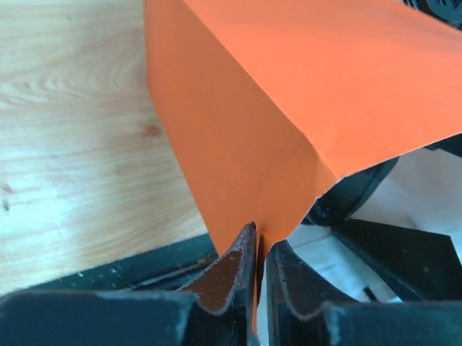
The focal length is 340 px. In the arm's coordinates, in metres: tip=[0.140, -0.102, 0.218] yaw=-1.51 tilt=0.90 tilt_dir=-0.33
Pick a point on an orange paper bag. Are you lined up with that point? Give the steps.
Orange paper bag: pixel (305, 87)
Going straight down, the gripper lands at: (169, 191)
Gap right in the picture ≈ 0.004 m
Gap up in the picture ≈ 0.057 m
Picture right, in the arm's axes = (cos(yaw), sin(yaw)) = (cos(-1.51), sin(-1.51)) = (0.061, -0.998)
Picture up, in the arm's axes = (-sin(yaw), cos(yaw)) = (0.998, 0.061)
Move = gap right × picture right + gap up × picture up = 0.004 × (0.061, -0.998) + 0.057 × (0.998, 0.061) = (0.057, -0.001) m
New position = tip + move = (0.140, -0.102) + (0.057, -0.001) = (0.197, -0.103) m
Length of the move = √(0.057² + (-0.001)²) = 0.057 m
Lined up (within 0.02 m)? 0.057 ≥ 0.02, so no
